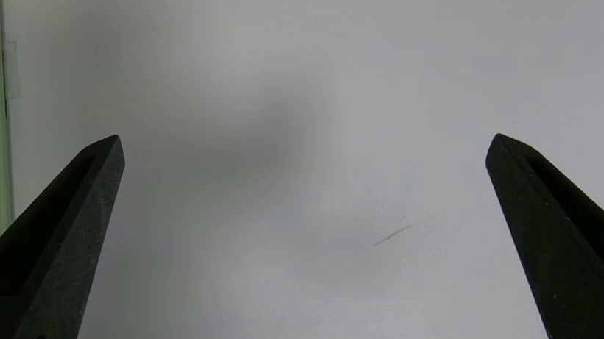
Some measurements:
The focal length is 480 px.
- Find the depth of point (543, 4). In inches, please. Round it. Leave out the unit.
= 11
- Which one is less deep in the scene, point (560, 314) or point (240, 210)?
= point (560, 314)
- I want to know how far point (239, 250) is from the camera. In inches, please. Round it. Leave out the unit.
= 10
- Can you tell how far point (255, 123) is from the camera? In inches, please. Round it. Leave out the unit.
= 10
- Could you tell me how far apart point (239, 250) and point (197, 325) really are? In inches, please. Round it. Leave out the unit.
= 2
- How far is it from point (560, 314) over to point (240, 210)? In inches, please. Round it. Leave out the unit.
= 7
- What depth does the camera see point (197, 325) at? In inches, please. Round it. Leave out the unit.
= 10
